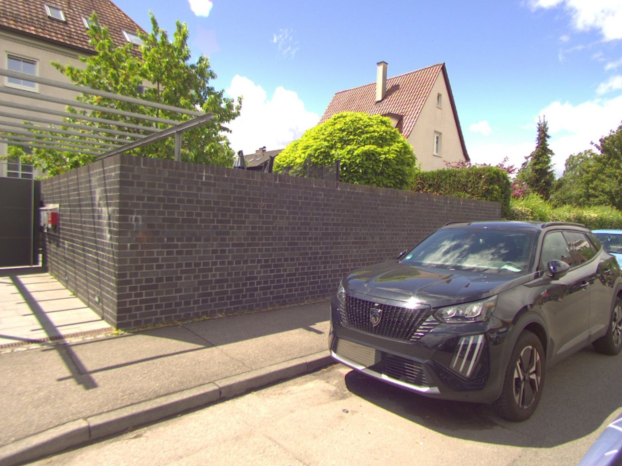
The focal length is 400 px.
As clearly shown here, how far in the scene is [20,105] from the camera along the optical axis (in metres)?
5.37

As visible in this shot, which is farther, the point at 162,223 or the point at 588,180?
the point at 588,180

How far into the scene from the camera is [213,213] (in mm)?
5364

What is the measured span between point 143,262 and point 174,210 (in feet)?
2.36

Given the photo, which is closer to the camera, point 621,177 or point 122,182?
point 122,182

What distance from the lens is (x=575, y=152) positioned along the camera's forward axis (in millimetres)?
81120

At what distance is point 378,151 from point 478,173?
14.1ft

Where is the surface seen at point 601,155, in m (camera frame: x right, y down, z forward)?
(20.78, -5.35, 29.19)

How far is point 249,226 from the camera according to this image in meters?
5.75

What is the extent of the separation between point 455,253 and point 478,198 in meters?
5.94

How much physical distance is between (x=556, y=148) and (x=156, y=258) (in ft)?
70.1

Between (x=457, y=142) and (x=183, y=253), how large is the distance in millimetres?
24695

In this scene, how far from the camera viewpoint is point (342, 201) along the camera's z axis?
23.1ft

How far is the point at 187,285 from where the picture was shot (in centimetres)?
516

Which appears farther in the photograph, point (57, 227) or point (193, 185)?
point (57, 227)

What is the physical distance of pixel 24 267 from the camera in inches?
336

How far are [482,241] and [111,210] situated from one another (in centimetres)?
461

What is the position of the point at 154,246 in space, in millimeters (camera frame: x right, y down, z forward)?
(-1904, 155, 4835)

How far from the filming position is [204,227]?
5292 mm

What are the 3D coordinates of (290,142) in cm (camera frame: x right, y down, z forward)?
(-58, -238, 1081)

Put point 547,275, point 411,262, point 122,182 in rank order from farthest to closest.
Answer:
1. point 122,182
2. point 411,262
3. point 547,275

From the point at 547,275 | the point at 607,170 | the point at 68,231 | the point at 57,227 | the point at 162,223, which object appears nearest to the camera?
the point at 547,275

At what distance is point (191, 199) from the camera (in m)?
5.13
